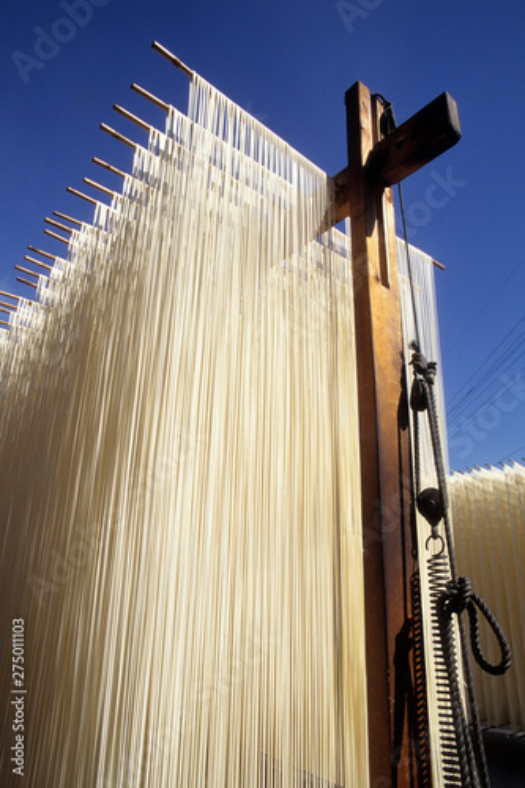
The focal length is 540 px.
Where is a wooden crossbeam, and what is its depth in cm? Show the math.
Pixel: (404, 148)
Opposite edges: (336, 200), (456, 111)
Apparent size = √((456 − 336)² + (200 − 111)²) = 149 px
Real size ≈ 38.0 cm
Depth = focal length × real size ÷ apparent size = 540 × 38.0 ÷ 149 = 137.7 cm
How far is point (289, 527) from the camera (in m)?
1.254
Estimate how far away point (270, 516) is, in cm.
123.5
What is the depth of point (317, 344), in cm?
143.6
